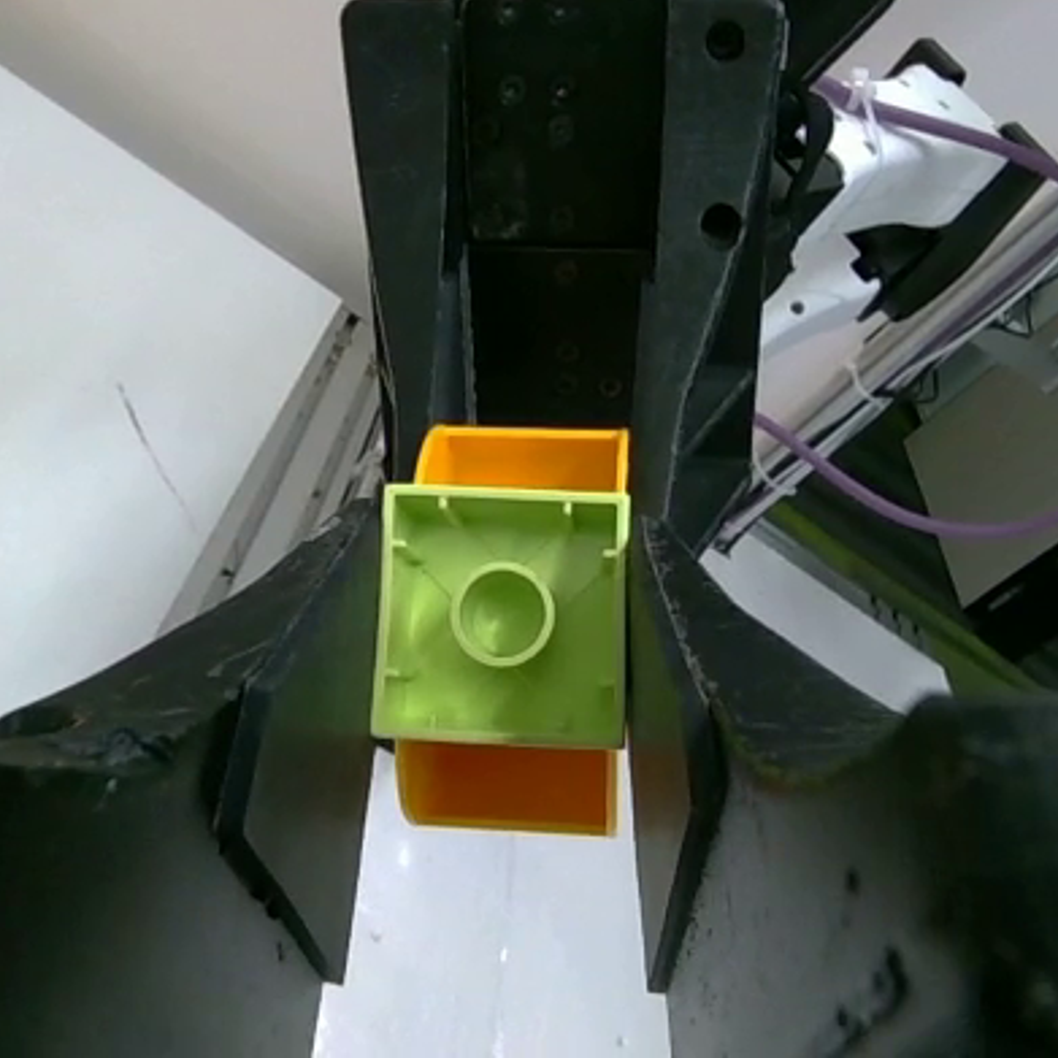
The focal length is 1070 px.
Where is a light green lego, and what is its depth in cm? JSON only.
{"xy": [501, 599], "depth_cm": 13.9}
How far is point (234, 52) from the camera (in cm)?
74.0
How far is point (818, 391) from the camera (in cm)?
83.0
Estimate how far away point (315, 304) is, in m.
0.764
